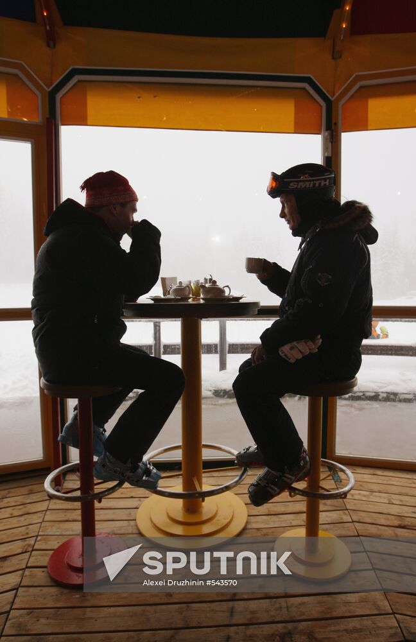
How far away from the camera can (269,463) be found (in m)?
1.78

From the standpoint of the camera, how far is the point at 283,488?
175 centimetres

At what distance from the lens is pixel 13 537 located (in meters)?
2.15

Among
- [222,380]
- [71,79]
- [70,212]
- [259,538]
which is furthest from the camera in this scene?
[222,380]

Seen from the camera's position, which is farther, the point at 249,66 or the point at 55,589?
the point at 249,66

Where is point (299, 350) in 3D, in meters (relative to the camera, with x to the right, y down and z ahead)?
(0.35, 0.11, 1.64)

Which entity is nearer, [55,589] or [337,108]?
[55,589]

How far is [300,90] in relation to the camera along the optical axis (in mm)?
2754

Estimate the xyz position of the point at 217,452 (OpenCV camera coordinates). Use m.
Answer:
(0.06, 0.91, 2.96)

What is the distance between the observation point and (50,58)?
2.60 meters

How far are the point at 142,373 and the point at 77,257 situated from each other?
1.66 ft

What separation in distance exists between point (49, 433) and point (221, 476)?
1.14m

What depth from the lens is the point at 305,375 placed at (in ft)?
5.57

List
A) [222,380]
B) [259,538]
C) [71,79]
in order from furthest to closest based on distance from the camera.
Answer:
1. [222,380]
2. [71,79]
3. [259,538]

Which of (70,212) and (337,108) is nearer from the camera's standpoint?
(70,212)

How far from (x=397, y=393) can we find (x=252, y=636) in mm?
1931

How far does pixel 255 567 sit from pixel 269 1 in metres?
3.16

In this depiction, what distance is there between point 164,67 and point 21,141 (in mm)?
982

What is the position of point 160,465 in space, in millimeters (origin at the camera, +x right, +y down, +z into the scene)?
(-318, 977, 2912)

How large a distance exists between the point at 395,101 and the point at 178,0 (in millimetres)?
1474

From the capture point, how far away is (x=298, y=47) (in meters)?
2.69

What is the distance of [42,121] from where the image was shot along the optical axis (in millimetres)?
2629

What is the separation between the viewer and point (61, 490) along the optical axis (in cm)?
257
